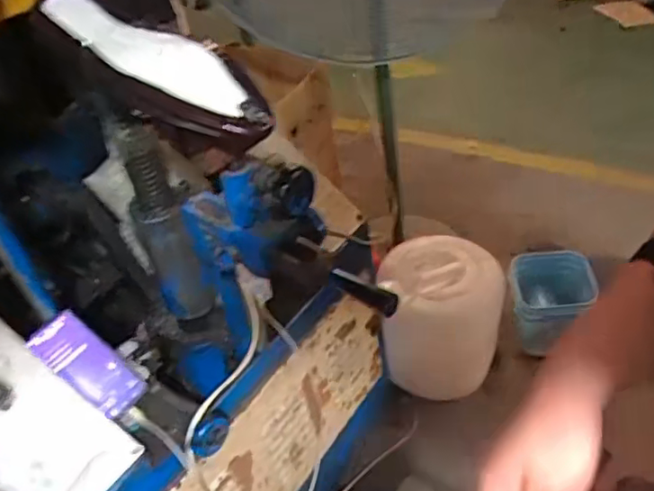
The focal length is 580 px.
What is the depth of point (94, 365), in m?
0.781
